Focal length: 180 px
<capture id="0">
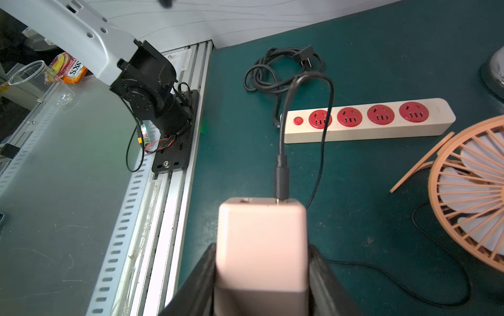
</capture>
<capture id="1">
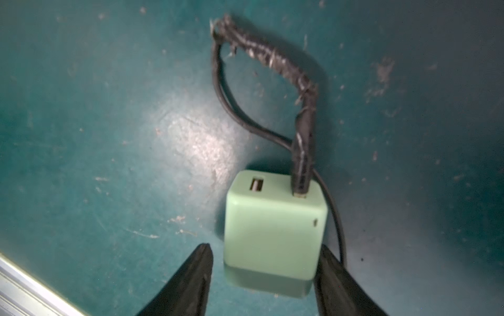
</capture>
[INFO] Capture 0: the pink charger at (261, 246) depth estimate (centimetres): 7.6
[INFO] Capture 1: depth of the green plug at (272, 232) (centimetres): 7.1
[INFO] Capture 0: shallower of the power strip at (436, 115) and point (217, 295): point (217, 295)
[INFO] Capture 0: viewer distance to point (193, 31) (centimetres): 52.8
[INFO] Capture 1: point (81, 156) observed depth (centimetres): 10.2
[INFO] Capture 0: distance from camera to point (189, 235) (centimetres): 27.5
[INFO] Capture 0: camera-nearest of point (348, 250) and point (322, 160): point (348, 250)
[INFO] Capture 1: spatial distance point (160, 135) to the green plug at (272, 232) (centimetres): 7.3
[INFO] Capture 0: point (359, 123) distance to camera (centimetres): 28.2
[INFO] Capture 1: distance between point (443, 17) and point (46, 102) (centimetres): 18.9
